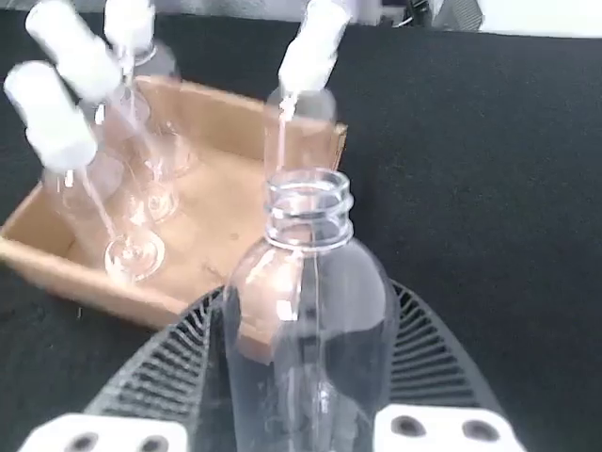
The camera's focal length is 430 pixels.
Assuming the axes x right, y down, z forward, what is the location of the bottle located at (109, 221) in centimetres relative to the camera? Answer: (-9.8, 0.0, 22.5)
